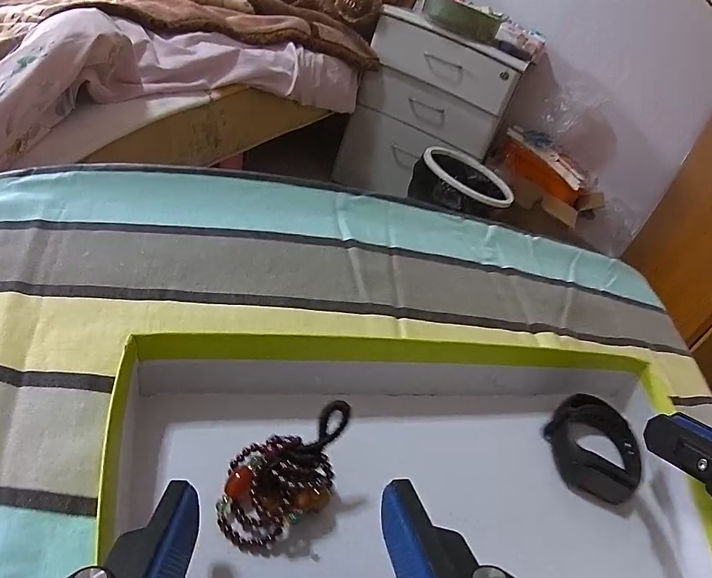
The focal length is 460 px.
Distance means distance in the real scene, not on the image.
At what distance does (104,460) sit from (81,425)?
47mm

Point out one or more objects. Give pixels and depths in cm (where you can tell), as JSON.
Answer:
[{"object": "striped counter", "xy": [224, 271], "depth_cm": 22.0}, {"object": "green-rimmed tray", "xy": [373, 343], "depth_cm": 17.3}, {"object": "bead bracelet", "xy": [275, 491]}]

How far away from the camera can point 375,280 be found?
25.0cm

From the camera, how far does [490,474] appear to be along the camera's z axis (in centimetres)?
17.8

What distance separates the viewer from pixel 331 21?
3.499 ft

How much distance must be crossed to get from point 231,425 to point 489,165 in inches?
50.71

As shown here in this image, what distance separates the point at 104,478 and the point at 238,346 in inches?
2.67

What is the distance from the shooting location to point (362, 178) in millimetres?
1337

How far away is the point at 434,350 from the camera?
185mm

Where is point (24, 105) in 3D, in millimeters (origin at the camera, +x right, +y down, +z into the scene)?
(-369, -239, 398)

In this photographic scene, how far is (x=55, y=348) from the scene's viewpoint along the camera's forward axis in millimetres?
157

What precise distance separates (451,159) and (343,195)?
3.044 ft

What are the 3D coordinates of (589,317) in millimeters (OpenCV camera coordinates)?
(174, 14, 308)

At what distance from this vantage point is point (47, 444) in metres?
0.128

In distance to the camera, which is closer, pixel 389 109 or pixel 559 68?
pixel 389 109

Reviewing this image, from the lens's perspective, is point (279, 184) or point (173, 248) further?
point (279, 184)

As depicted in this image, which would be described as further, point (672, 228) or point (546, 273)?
point (672, 228)

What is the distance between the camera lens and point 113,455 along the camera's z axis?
0.367ft
